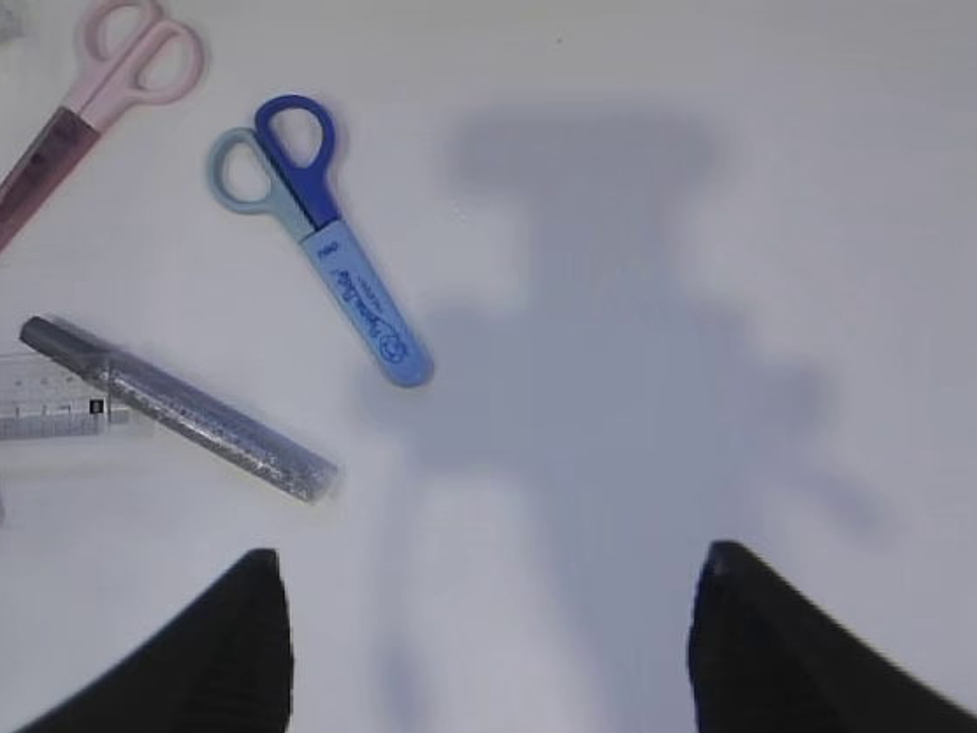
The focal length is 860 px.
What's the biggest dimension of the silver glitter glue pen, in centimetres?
13.1 cm
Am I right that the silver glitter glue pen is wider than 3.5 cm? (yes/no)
No
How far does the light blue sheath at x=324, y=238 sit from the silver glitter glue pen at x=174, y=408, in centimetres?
8.3 cm
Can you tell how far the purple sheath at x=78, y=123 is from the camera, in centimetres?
34.0 cm
